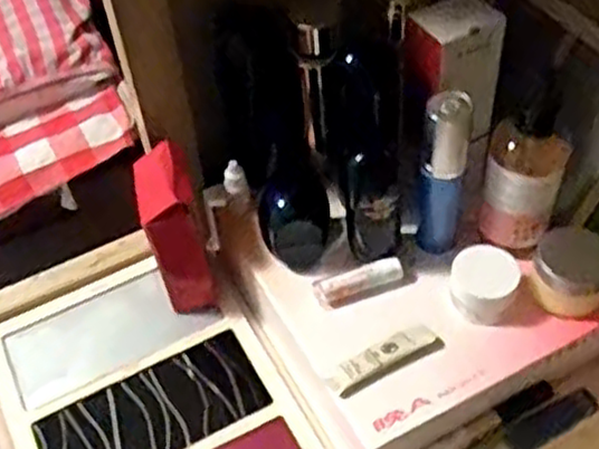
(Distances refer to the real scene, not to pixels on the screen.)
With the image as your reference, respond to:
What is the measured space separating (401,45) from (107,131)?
72.4 centimetres

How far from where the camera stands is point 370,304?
2.023ft

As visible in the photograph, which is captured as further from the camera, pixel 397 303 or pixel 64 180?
pixel 64 180

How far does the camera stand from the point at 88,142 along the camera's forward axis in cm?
123.8

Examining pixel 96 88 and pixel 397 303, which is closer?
pixel 397 303

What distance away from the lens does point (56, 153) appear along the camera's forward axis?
1.23 metres

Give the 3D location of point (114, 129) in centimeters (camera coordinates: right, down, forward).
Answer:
(-29.1, -15.0, 123.8)

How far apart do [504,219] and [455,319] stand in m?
0.09

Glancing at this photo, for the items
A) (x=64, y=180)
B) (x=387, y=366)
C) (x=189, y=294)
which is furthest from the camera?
(x=64, y=180)

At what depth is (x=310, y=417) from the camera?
2.051 feet

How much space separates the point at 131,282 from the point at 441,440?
313 millimetres

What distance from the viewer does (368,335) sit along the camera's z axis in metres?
0.60

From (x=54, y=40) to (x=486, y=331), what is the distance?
92.4 cm

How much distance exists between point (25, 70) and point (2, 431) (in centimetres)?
74.9

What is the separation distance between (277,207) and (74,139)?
721mm

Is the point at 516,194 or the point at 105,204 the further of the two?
the point at 105,204

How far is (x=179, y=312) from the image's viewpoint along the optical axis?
0.68 metres

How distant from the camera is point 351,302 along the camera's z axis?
2.029 ft

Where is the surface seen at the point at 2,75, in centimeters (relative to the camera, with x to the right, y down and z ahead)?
(-48.6, -24.5, 128.7)

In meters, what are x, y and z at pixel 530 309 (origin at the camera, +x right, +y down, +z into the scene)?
(0.174, 0.065, 0.602)

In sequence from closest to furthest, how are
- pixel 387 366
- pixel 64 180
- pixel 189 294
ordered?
pixel 387 366, pixel 189 294, pixel 64 180

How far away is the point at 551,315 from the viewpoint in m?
0.59

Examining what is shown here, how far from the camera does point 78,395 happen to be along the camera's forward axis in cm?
64.9
